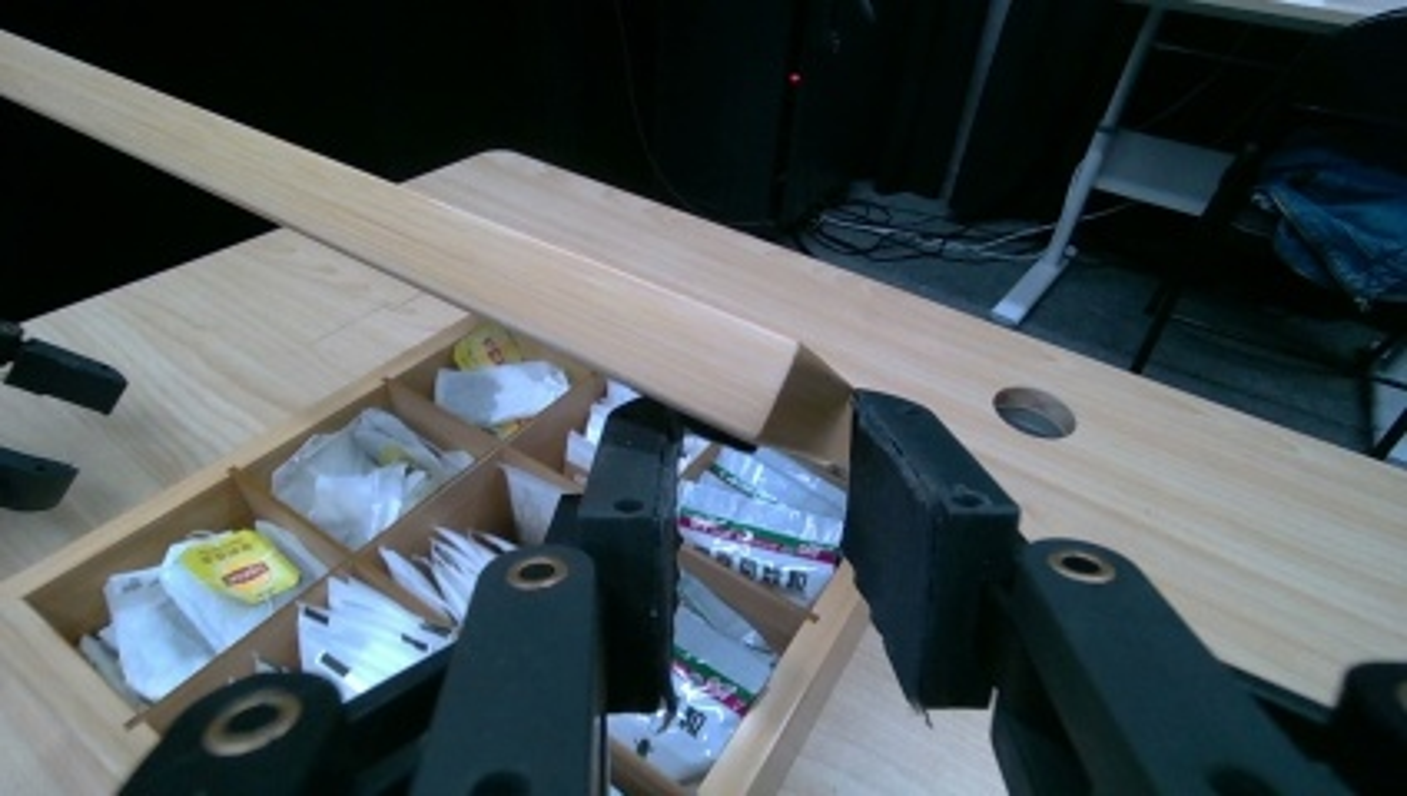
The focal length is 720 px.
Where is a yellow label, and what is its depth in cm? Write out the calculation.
Location: (237, 562)
Endpoints: (219, 591), (264, 538)
Size in the image = sqrt((264 - 219)^2 + (591 - 538)^2) = 70 px
Physical size ≈ 2.5 cm
Distance from the camera = focal length * physical size / size in the image = 720 * 2.5 / 70 = 25.7 cm
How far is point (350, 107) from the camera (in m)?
1.210
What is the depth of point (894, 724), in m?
0.285
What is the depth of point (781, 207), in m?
1.866
